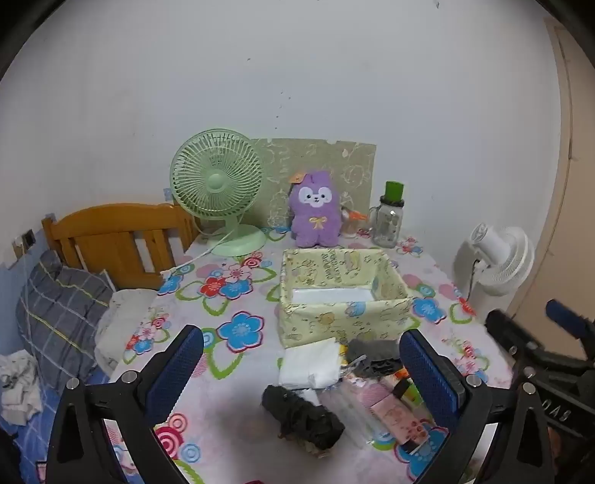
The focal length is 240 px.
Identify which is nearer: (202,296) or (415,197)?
(202,296)

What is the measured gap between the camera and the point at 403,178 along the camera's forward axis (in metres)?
0.697

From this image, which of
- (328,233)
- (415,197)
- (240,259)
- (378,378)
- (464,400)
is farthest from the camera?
(415,197)

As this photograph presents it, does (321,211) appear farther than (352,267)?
Yes

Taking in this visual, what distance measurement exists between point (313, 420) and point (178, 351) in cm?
20.1

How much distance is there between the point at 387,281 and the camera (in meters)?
0.391

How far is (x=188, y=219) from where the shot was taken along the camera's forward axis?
694 millimetres

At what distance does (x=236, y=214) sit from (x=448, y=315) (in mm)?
528

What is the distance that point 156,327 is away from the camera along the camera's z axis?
364 millimetres

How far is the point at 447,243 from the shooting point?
80.3 centimetres

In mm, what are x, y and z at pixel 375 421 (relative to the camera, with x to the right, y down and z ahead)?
(102, 230, 226)

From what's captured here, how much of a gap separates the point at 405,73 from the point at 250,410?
895mm

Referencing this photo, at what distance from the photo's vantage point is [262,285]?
495mm

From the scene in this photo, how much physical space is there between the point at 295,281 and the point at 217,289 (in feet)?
0.557

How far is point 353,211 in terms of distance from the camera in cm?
74.5

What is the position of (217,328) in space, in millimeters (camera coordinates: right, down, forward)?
(-143, 151, 377)

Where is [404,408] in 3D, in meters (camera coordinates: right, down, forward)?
(0.144, 0.220, 0.232)

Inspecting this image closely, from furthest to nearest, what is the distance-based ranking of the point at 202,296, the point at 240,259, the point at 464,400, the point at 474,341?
the point at 240,259 > the point at 202,296 > the point at 474,341 > the point at 464,400

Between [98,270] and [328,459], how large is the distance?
112.0cm

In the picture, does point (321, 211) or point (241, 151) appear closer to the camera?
point (241, 151)

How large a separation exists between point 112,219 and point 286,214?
0.660m

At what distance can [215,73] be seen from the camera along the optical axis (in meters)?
0.531

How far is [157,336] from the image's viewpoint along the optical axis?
1.134 feet
